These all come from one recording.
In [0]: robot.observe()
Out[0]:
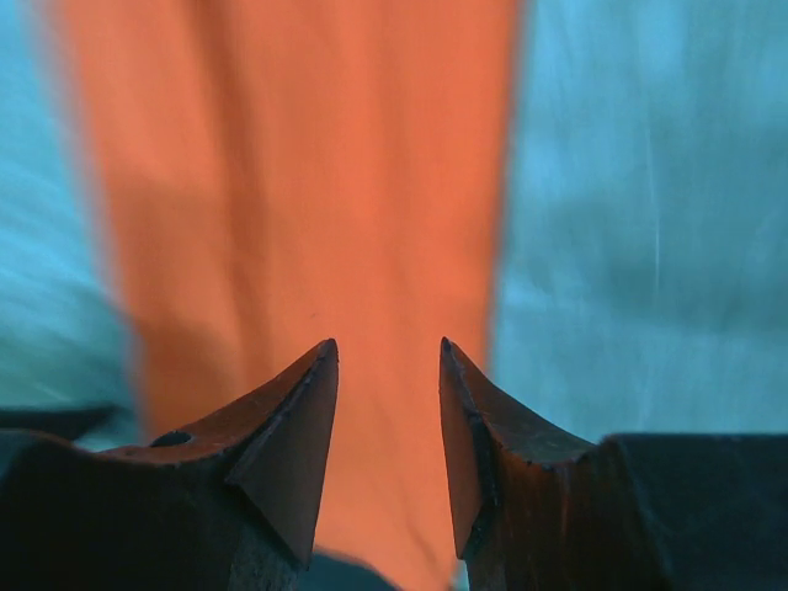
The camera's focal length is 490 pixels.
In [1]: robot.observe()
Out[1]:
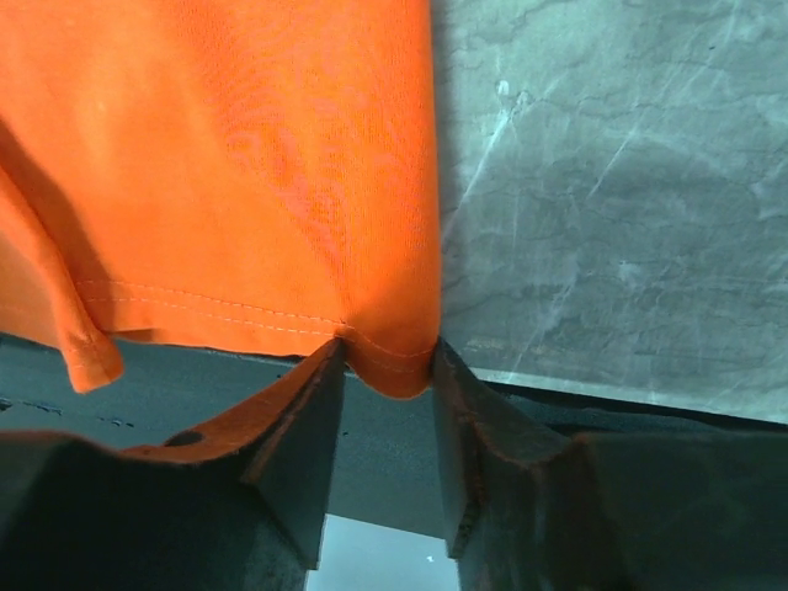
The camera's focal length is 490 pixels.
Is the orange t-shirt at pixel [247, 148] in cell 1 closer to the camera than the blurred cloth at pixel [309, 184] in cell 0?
Yes

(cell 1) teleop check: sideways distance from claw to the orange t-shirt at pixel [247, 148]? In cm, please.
left: 3.2

